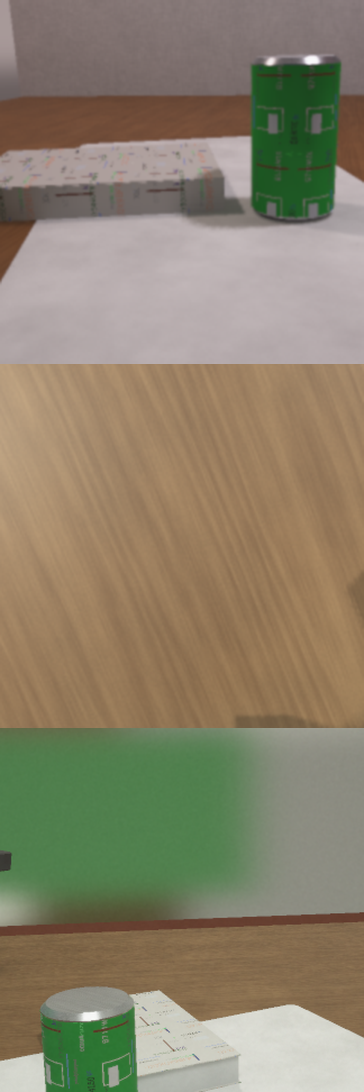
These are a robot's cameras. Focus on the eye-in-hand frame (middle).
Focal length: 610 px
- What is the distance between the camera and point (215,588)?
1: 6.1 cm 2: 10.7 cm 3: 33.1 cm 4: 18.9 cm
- 4: 18.9 cm
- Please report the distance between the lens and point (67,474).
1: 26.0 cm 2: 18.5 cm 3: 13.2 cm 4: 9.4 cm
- 2: 18.5 cm
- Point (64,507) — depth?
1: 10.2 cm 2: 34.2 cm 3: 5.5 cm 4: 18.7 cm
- 4: 18.7 cm
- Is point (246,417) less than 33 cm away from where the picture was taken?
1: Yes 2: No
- 1: Yes
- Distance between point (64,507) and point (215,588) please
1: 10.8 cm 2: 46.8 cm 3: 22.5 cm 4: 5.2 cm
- 4: 5.2 cm
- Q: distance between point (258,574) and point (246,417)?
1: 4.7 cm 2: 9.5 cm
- 1: 4.7 cm
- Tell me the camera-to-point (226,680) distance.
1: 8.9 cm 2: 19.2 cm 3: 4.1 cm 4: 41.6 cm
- 2: 19.2 cm
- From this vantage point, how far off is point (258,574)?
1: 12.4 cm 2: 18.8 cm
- 2: 18.8 cm
